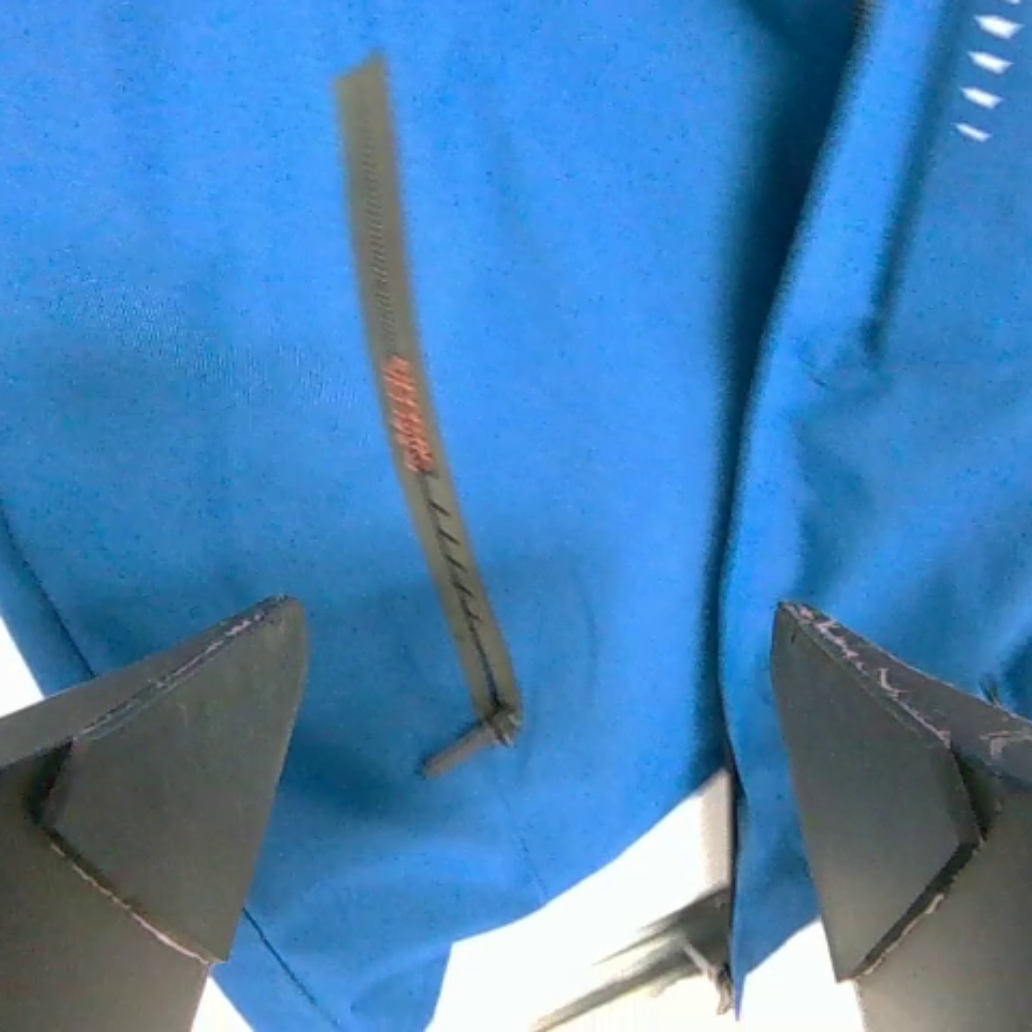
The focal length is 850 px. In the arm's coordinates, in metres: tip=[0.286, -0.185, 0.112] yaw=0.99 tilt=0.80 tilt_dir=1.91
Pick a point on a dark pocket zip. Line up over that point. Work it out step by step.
Dark pocket zip: at (420, 443)
Spot straight below the gripper: (379, 518)
Error right in the image ≈ 0.012 m
Error up in the image ≈ 0.018 m
Image right, in the arm's axes = (cos(yaw), sin(yaw)) = (cos(0.99), sin(0.99)) = (0.549, 0.836)
Image up, in the arm's axes = (-sin(yaw), cos(yaw)) = (-0.836, 0.549)
Move = error right × image right + error up × image up = 0.012 × (0.549, 0.836) + 0.018 × (-0.836, 0.549) = (-0.008, 0.020) m
Goal = tip + move = (0.286, -0.185) + (-0.008, 0.020) = (0.278, -0.165) m
Distance to move = √((-0.008)² + 0.020²) = 0.022 m
Lined up before moving (within 0.02 m)? 0.022 ≥ 0.02, so no
